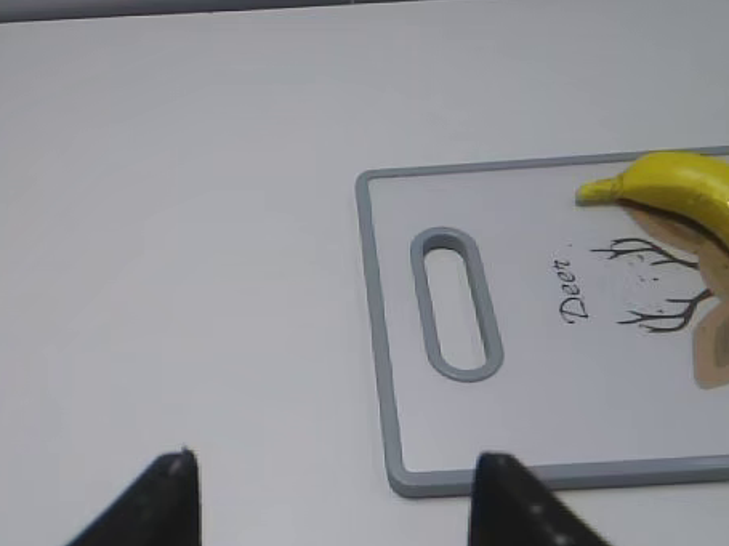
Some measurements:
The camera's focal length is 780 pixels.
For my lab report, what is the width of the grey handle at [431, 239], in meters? About 0.040 m.
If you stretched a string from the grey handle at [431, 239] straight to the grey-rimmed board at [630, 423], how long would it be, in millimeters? About 158 mm.
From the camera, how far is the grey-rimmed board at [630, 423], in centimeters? About 38.9 cm.
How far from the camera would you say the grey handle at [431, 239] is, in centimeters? About 47.9 cm.
